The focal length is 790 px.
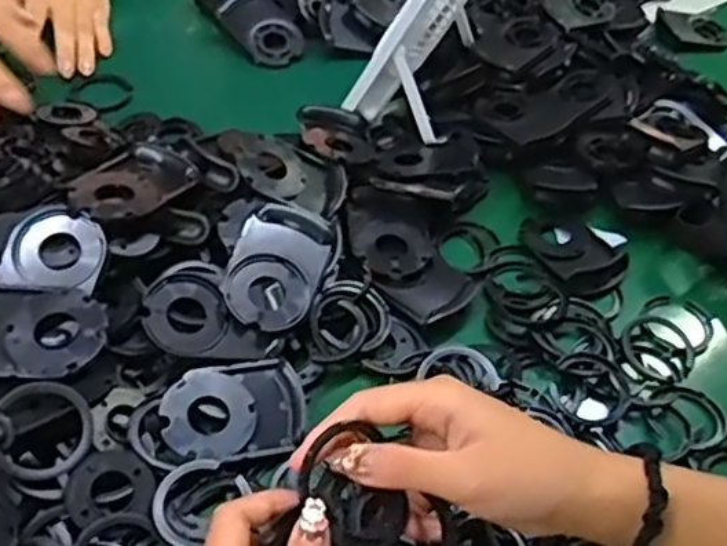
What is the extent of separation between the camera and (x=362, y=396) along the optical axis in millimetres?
372

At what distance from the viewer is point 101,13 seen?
0.73m

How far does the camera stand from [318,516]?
33.9cm

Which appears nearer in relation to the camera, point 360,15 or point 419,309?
point 419,309

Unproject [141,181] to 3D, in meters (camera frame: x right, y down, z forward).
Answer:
(-0.144, -0.060, 0.521)

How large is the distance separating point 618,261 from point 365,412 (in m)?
0.28

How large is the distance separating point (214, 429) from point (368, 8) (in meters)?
0.45

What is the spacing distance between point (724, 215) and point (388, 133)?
0.27 meters

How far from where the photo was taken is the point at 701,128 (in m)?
0.65

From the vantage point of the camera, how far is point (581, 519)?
367 millimetres

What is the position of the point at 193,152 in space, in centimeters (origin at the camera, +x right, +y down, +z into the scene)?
(-11.6, -8.2, 54.6)

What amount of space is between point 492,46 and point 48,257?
1.352 feet

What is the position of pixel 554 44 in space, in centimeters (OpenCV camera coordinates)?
(17.0, -20.3, 69.5)

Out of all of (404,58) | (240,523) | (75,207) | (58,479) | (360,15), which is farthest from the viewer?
(360,15)

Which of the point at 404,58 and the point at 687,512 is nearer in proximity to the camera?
the point at 687,512

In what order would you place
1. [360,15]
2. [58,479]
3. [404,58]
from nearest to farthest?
1. [58,479]
2. [404,58]
3. [360,15]

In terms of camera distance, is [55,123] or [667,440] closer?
[667,440]

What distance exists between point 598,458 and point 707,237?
26.8 centimetres

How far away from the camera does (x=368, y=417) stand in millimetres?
371

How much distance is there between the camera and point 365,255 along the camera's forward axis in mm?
545

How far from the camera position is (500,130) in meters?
0.63

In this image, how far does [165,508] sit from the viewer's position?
0.43 m

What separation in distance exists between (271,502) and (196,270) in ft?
0.60
